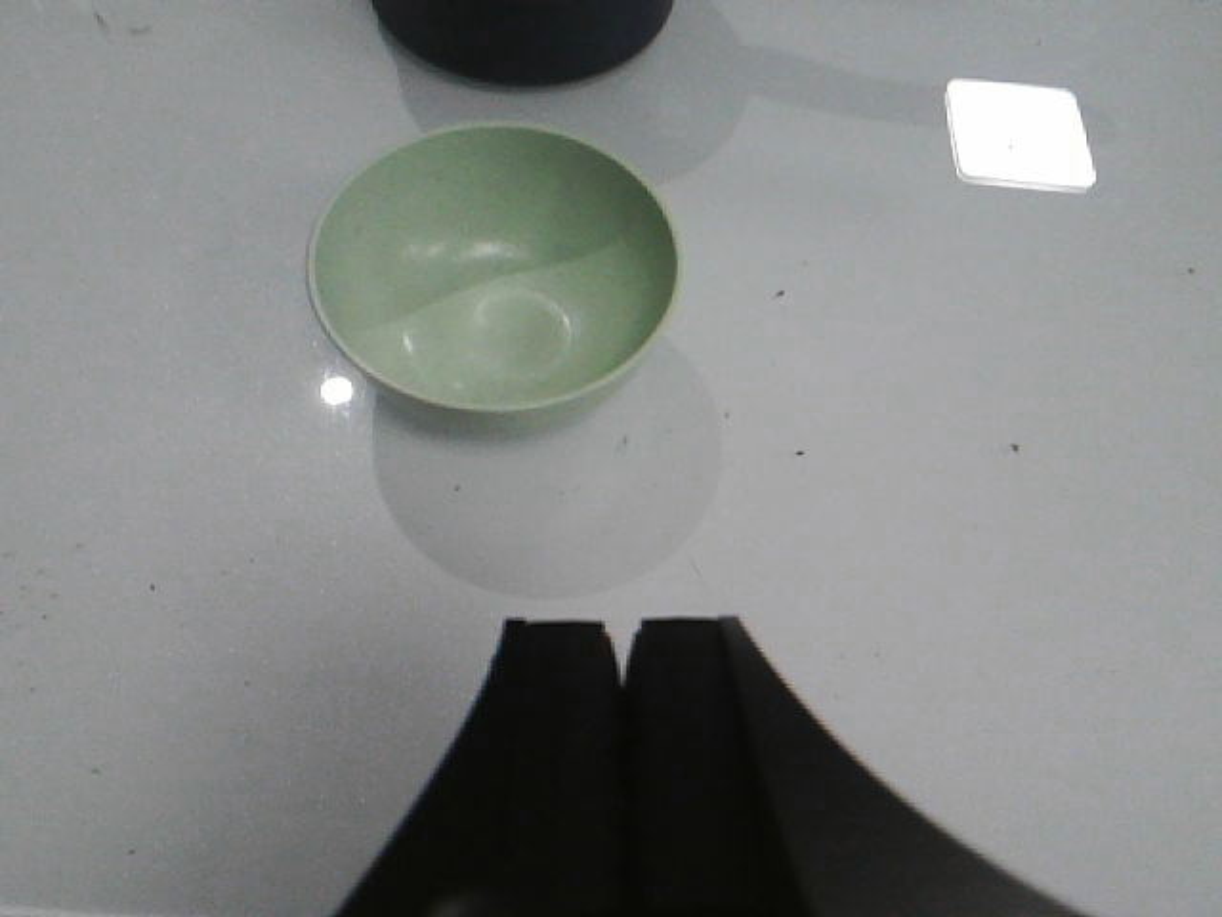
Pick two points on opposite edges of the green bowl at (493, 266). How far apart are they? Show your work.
Real size ≈ 13.4 cm
Edge pixels: (310, 268), (676, 268)
Size in pixels = 676 - 310 = 366 px
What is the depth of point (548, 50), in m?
0.452
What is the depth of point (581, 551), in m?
0.349
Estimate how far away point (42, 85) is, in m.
0.451
